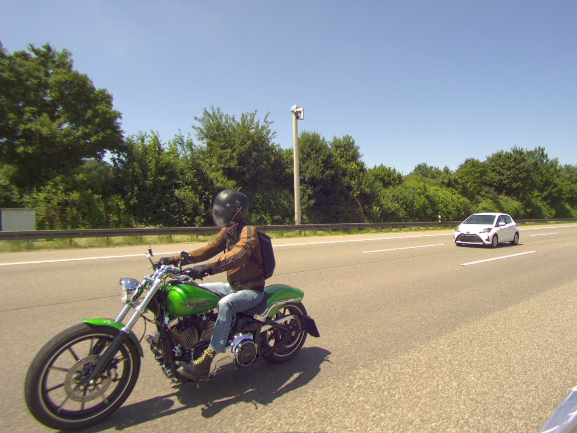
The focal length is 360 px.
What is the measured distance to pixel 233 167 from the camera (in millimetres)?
26565

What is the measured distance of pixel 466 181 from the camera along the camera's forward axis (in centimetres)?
4833

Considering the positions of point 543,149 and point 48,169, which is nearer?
point 48,169

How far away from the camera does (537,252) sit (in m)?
13.4

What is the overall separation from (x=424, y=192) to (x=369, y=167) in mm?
7196

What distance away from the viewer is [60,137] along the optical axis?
21.0m

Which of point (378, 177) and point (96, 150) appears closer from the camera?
point (96, 150)

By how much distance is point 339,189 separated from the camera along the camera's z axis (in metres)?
31.1

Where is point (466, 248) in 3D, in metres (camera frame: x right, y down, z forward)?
(7.40, 1.26, 14.77)

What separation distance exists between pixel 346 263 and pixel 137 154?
54.7 feet

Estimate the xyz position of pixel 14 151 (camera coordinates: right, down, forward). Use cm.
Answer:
(-1473, -340, 1959)

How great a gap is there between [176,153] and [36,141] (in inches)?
337

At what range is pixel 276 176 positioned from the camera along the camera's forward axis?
97.5 feet

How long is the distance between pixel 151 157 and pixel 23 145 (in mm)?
6674

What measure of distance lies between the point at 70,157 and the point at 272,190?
45.3 ft

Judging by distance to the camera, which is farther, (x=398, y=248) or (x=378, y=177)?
(x=378, y=177)

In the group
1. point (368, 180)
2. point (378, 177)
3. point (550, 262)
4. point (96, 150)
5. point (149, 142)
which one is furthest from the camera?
point (378, 177)

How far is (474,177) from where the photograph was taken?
174 feet

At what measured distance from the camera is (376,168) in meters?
40.9

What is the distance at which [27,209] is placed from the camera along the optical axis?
55.6 feet

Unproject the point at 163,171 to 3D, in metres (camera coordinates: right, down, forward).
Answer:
(-8.08, -2.82, 23.41)

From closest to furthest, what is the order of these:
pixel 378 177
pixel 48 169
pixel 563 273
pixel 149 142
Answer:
pixel 563 273, pixel 48 169, pixel 149 142, pixel 378 177

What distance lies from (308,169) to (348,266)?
844 inches
